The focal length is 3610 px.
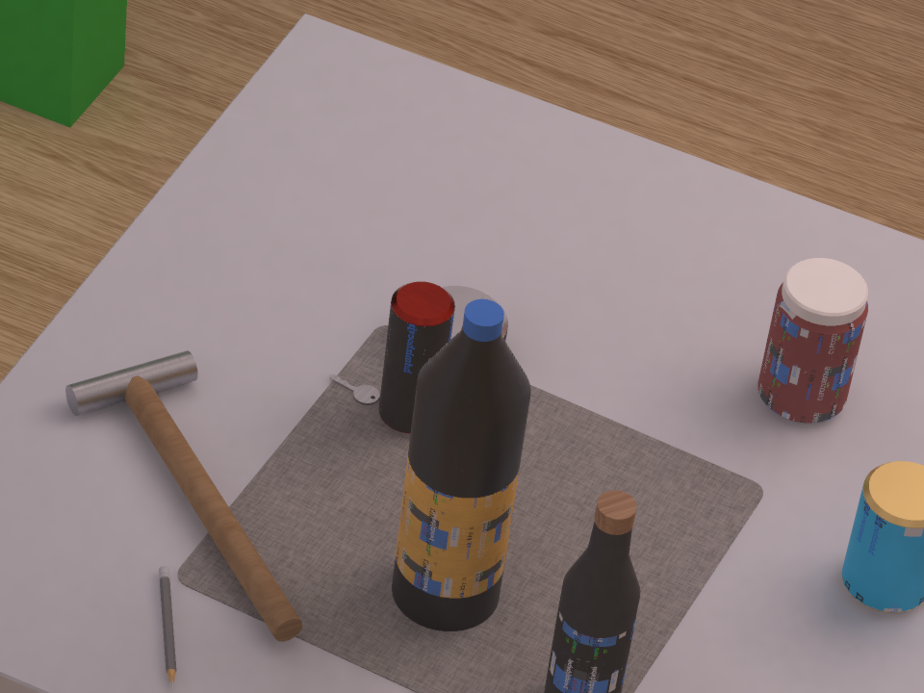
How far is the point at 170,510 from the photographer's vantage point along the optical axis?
2966mm

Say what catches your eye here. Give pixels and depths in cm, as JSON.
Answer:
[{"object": "can", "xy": [412, 346], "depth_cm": 298.1}, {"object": "pencil", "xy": [167, 623], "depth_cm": 286.7}]

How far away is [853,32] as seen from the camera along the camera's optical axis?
4608mm

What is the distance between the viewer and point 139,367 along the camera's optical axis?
9.985 ft

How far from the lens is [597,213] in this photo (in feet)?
10.776

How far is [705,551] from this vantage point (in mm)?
2990

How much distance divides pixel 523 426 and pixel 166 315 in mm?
478

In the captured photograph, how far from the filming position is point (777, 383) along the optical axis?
309.0cm

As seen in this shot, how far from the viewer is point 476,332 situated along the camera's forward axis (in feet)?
8.891

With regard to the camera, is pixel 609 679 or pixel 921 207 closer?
pixel 609 679

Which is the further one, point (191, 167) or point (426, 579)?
point (191, 167)

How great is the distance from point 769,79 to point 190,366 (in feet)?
5.344

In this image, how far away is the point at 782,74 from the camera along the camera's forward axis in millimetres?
4532

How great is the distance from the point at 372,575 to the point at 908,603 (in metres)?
0.439

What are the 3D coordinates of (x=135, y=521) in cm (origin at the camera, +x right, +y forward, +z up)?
(-26.7, 295.4, -14.3)

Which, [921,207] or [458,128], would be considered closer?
[458,128]

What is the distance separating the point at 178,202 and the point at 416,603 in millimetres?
533

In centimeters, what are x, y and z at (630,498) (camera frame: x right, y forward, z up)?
(12.6, 270.2, -11.3)
